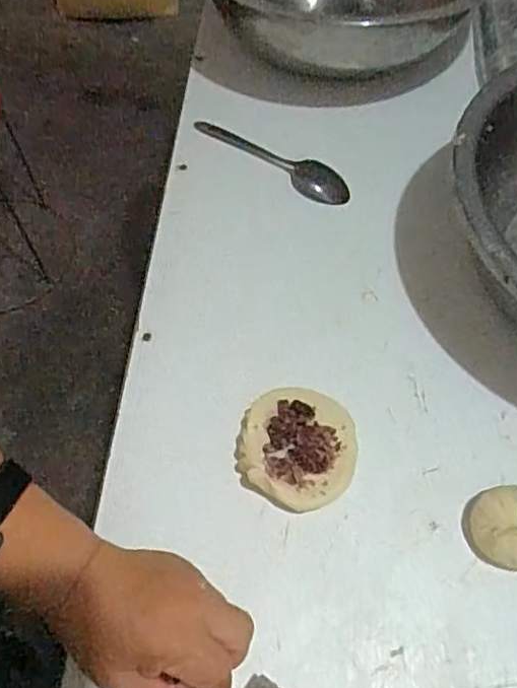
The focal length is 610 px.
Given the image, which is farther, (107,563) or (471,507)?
(471,507)

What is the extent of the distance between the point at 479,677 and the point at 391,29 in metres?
0.545

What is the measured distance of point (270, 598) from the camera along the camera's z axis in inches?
16.22

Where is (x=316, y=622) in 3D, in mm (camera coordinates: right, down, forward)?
(38, 184, 406)

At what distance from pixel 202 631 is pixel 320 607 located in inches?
3.87

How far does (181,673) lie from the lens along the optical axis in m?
0.340

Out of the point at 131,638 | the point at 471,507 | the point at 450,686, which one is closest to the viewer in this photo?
the point at 131,638

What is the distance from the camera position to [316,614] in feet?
1.341

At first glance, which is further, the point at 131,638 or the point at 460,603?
the point at 460,603

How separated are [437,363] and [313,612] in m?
0.216

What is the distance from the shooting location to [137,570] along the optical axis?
1.194ft

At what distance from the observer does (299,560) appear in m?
0.425

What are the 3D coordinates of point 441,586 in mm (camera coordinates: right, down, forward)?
(125, 165, 421)

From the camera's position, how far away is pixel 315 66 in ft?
2.015

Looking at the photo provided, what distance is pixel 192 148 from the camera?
2.000ft

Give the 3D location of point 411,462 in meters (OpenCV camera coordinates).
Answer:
(0.115, 0.089, 0.460)

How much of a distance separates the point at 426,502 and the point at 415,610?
0.241 feet

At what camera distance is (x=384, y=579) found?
42.3cm

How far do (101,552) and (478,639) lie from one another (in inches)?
9.85

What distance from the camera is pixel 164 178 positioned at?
599 mm

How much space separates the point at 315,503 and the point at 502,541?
4.94 inches

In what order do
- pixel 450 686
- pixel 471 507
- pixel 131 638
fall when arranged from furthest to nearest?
pixel 471 507, pixel 450 686, pixel 131 638

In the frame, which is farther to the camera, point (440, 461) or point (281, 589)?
point (440, 461)
